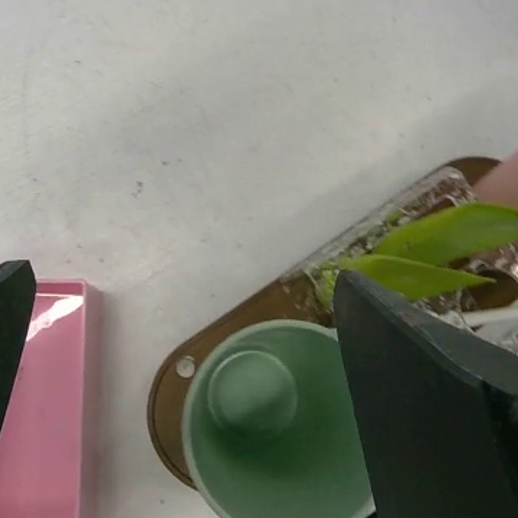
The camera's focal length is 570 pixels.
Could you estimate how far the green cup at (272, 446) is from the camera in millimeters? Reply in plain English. Estimated at 338mm.
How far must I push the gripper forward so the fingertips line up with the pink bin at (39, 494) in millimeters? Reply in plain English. 7mm along the approach axis.
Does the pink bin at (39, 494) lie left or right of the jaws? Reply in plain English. Should be left.
